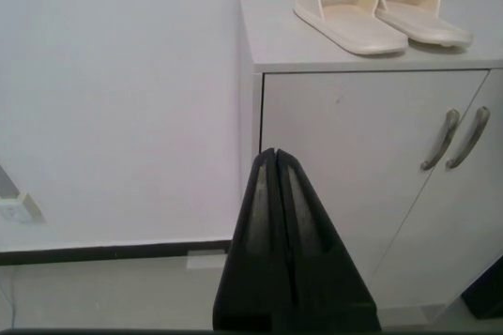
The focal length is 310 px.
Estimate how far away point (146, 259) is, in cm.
102.4
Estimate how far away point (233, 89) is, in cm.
65.3
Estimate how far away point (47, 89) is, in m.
0.63
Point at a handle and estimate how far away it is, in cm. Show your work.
Location: (481, 117)
Endpoints: (452, 168), (487, 109)
Size in the image = √((487 − 452)² + (168 − 109)²) = 69 px
Real size ≈ 9.4 cm
Distance = focal length × real size / size in the image = 310 × 9.4 / 69 = 42.2 cm
